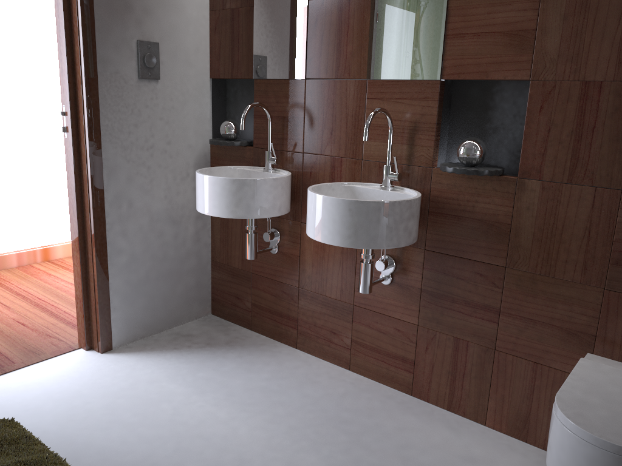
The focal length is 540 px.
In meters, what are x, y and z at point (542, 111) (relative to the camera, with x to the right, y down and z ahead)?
(0.75, -0.39, 1.74)

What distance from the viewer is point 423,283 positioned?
6.96 ft

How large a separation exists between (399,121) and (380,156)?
16 cm

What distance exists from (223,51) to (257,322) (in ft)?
4.46

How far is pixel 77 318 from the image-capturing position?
256cm

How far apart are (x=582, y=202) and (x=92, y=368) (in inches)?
81.2

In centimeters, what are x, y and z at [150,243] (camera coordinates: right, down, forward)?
(-78, 5, 261)

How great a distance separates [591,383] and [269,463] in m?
1.03

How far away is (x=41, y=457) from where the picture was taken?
105 cm

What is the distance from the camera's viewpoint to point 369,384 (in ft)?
7.64

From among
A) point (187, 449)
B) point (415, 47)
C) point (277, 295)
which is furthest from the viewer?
point (277, 295)

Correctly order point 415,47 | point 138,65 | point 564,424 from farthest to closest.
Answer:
1. point 138,65
2. point 415,47
3. point 564,424

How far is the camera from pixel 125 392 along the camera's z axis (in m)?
2.19

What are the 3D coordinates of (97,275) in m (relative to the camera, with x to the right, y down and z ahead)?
(-0.96, 0.19, 2.42)

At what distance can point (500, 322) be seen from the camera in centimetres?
195

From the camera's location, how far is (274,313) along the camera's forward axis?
269 centimetres

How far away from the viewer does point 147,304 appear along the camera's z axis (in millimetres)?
2663

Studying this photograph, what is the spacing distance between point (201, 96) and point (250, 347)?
4.17ft

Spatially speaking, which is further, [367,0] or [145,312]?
[145,312]

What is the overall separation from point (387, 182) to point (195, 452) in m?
1.19

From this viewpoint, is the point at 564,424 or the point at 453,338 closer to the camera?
the point at 564,424

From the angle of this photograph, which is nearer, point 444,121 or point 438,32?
point 438,32

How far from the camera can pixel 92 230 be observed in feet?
7.79
